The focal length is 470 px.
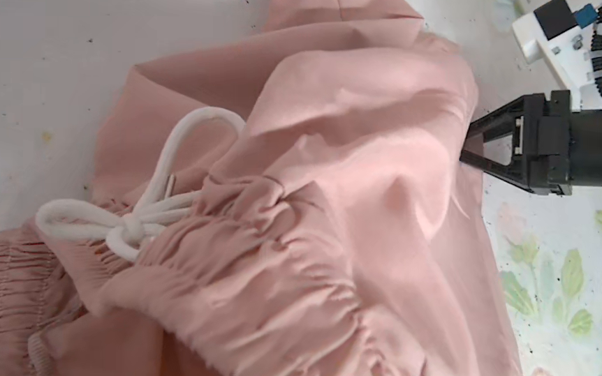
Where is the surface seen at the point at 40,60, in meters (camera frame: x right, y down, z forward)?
(-0.166, -0.079, 0.333)

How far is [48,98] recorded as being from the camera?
328mm

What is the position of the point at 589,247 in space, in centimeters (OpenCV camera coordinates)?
(31.1, 5.9, 46.8)

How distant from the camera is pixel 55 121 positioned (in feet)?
1.070

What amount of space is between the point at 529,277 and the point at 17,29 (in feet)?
1.472

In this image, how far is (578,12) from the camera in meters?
0.333

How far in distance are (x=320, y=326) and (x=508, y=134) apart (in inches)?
12.51

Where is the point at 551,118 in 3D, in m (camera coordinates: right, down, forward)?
(0.182, -0.048, 0.317)

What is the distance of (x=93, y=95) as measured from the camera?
0.338 m

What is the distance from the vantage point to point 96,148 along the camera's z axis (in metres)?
0.321

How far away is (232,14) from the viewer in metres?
0.388

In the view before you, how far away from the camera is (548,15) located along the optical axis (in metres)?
0.347

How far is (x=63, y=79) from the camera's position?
0.335 m

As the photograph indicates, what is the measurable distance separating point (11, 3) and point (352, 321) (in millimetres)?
339

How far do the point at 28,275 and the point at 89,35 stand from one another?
0.160m

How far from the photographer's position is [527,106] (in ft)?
1.081
